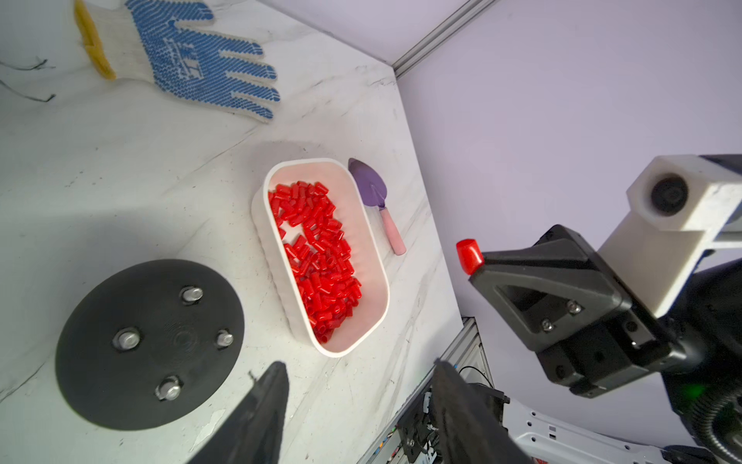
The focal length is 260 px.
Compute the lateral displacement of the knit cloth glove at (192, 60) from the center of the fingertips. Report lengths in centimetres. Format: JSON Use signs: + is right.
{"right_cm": -22.1}

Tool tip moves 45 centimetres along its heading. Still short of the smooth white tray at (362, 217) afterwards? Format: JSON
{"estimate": false}

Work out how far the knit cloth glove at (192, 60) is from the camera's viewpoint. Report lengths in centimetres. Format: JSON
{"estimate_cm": 33.4}

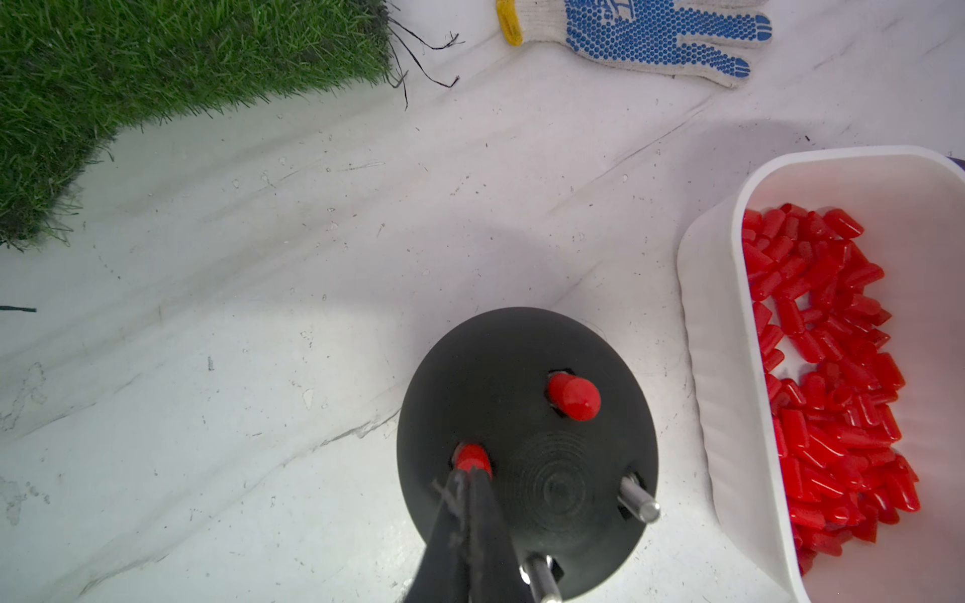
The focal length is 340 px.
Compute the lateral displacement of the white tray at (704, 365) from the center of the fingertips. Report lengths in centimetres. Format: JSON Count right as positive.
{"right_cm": 14.7}

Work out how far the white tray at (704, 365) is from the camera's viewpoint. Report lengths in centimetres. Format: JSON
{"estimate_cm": 21.7}

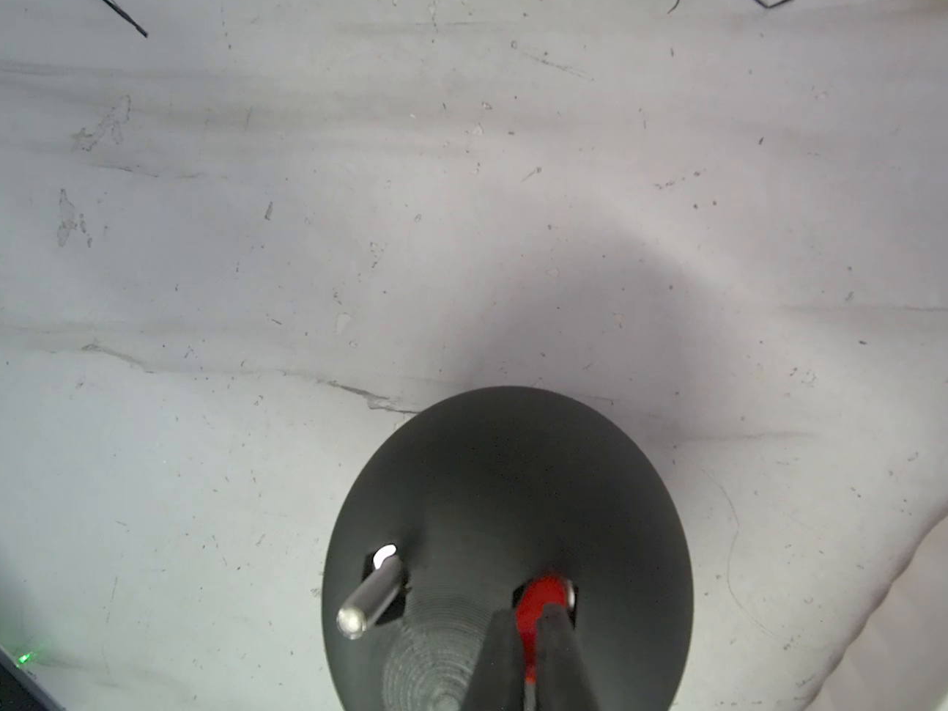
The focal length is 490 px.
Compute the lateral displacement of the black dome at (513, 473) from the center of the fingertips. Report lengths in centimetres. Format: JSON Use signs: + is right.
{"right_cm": -0.3}

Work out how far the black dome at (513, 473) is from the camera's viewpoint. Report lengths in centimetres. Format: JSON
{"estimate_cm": 12.7}

